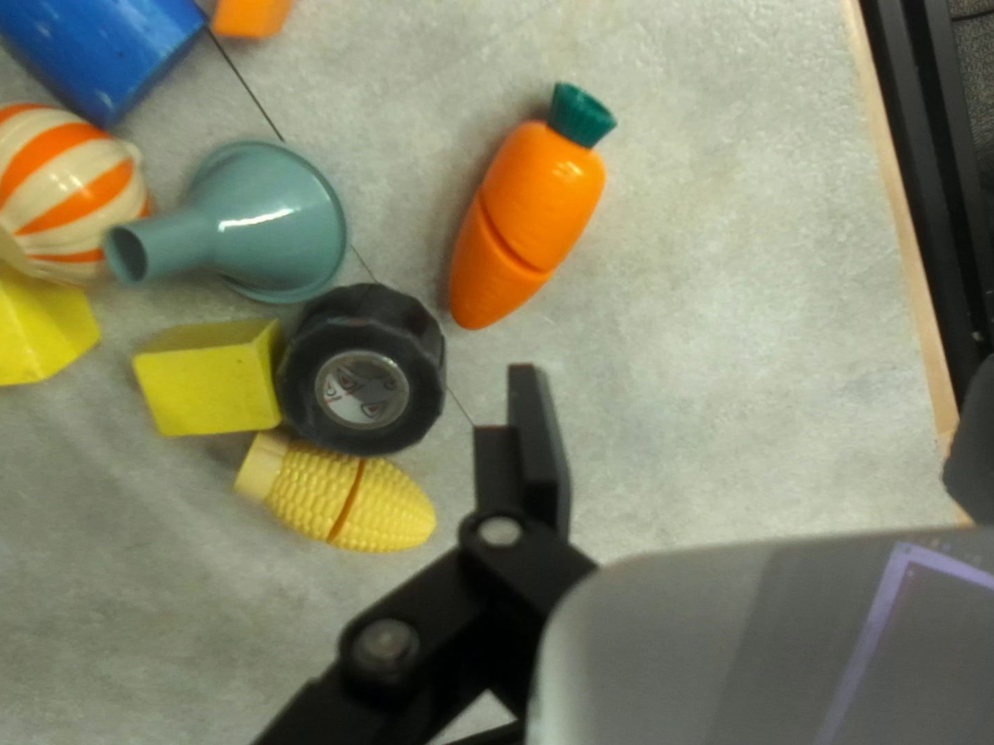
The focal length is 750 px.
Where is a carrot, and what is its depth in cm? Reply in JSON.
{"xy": [528, 207], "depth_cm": 21.4}
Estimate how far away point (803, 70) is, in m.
0.226
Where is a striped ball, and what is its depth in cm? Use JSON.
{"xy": [52, 193], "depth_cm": 19.3}
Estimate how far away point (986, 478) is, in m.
0.143
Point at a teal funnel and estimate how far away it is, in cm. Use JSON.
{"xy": [267, 222], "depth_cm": 22.1}
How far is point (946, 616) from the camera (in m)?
0.073
